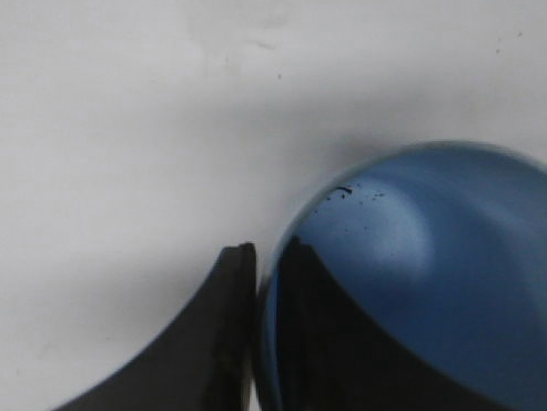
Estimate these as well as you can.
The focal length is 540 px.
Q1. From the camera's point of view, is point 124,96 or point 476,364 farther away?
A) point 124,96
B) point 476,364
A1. A) point 124,96

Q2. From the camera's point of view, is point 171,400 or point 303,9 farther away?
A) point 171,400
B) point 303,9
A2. B) point 303,9

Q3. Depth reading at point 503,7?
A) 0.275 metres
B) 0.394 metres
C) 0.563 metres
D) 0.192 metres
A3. D) 0.192 metres

